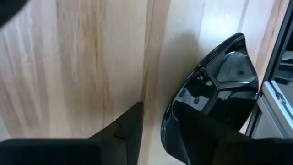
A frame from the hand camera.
Q: In the left-right direction, how far is the leaf-shaped plate at 219,78 from the fingers?
(A) left: 1.6 inches
(B) right: 1.6 inches
A: B
Q: how far away is the leaf-shaped plate at 219,78 from the camera in this shot
(A) 5.8 inches
(B) 4.0 inches
(C) 2.7 inches
(D) 1.9 inches
A: B
